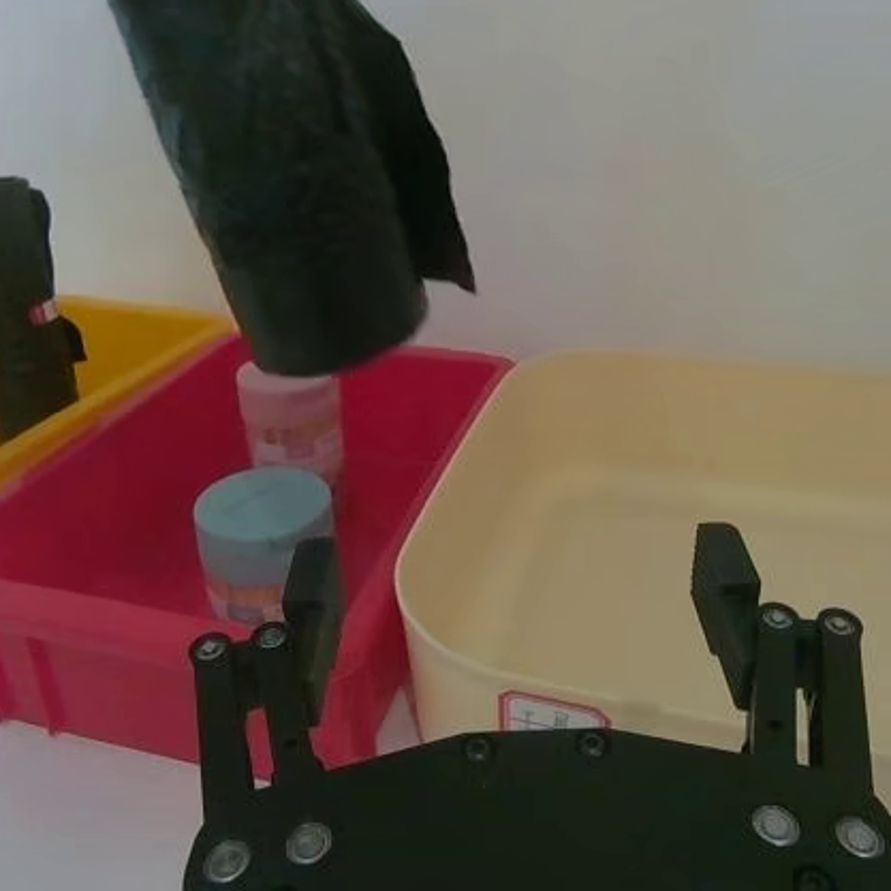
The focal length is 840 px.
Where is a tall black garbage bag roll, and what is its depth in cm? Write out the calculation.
Location: (302, 144)
Edge pixels: (159, 132), (390, 35)
Size in pixels = √((390 - 159)² + (132 - 35)²) = 251 px
Real size ≈ 5.3 cm
Distance = focal length · real size / size in pixels = 840 · 5.3 / 251 = 17.7 cm
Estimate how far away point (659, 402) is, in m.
0.449
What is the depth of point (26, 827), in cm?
28.1
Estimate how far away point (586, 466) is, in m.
0.463
